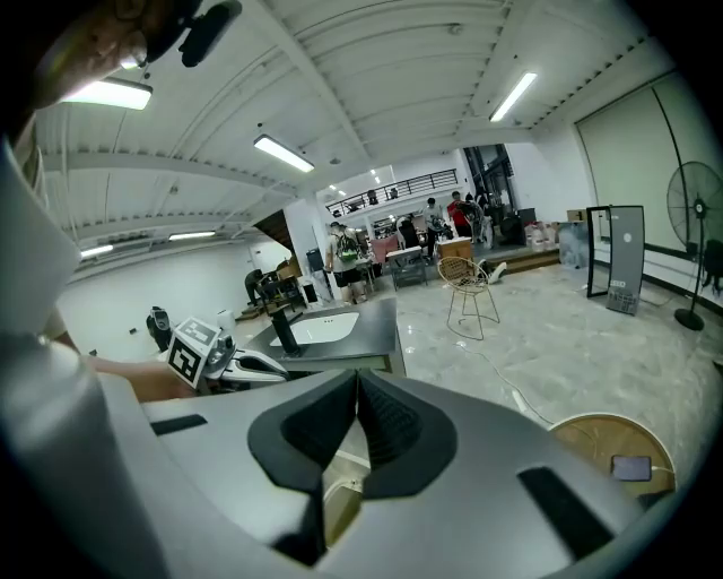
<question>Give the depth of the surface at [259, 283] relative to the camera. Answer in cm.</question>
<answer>457.9</answer>
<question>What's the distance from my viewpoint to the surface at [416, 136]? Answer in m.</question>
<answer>2.601</answer>
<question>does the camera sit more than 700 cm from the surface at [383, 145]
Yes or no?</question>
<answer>No.</answer>
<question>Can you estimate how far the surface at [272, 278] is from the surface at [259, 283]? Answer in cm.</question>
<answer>43.2</answer>
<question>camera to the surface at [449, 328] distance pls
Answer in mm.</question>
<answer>1753</answer>
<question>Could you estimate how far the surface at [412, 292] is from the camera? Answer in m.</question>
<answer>3.234</answer>
